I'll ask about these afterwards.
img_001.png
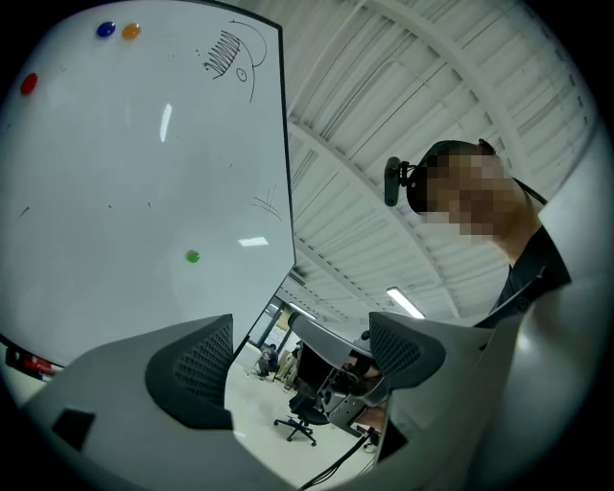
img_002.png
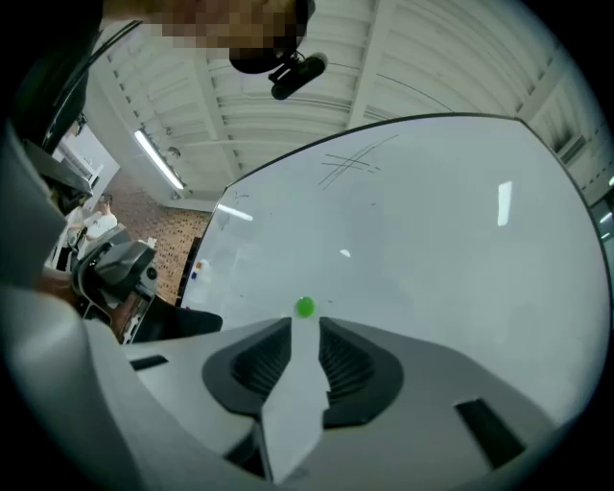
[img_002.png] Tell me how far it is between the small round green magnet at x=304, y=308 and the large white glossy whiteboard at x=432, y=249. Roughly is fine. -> They're about 21 cm apart.
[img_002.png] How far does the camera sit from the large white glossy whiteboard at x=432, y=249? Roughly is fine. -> Looks like 17 cm.
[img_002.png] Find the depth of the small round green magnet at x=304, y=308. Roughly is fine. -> Approximately 22 cm.
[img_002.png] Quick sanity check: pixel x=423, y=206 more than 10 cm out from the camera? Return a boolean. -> True
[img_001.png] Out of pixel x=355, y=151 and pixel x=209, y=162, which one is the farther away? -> pixel x=355, y=151
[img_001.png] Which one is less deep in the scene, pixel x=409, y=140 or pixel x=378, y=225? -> pixel x=409, y=140
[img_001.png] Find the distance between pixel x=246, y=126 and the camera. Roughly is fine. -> Roughly 35 cm from the viewpoint.
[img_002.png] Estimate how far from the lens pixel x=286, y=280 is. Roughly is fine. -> About 26 cm from the camera.
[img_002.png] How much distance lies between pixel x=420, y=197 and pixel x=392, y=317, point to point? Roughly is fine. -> About 20 cm, straight-line.
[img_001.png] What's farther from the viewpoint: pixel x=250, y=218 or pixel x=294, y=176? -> Pixel x=294, y=176 is further.
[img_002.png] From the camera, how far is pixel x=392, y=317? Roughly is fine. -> Looks like 16 cm.
